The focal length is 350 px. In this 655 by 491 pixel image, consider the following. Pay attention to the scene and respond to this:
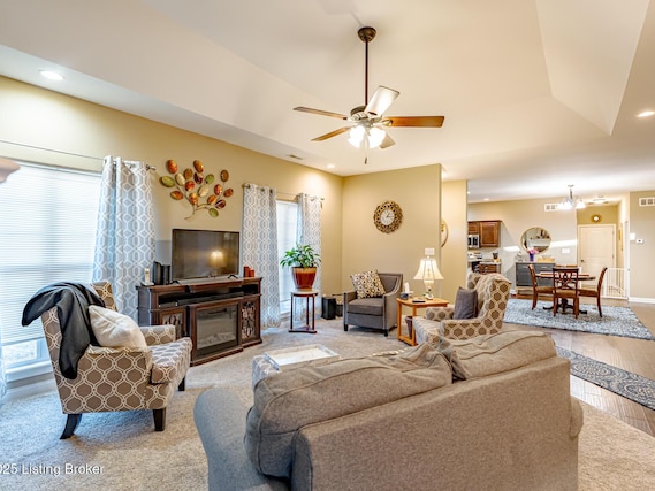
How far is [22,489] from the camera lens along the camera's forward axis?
201cm

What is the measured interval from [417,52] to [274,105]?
1847 millimetres

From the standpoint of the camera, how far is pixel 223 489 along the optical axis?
110cm

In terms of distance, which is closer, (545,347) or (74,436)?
(545,347)

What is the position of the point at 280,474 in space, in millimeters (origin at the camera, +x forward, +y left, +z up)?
(946, 126, -622)

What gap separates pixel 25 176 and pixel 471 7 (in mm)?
4220

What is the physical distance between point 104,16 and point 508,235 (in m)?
10.4

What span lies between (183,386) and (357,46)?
3.63 metres

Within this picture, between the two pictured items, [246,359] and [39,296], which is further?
[246,359]

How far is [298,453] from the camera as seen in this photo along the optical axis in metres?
0.90

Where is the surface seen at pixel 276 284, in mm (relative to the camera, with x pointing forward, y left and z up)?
(5563, 797, -626)

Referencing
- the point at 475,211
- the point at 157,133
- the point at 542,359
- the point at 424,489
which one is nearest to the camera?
the point at 424,489

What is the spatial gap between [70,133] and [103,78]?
0.77 meters

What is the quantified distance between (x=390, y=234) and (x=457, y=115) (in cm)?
242

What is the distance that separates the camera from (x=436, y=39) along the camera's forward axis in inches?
127

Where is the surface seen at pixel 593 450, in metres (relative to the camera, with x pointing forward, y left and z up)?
(2.21, -1.76, -1.36)

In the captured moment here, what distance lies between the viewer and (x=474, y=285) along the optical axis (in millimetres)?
4124

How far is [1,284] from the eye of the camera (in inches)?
126

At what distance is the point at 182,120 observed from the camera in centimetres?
412

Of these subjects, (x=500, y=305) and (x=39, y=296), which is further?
(x=500, y=305)

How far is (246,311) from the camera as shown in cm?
468

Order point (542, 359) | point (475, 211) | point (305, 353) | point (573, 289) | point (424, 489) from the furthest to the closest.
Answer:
point (475, 211) → point (573, 289) → point (305, 353) → point (542, 359) → point (424, 489)

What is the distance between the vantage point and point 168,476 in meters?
2.07
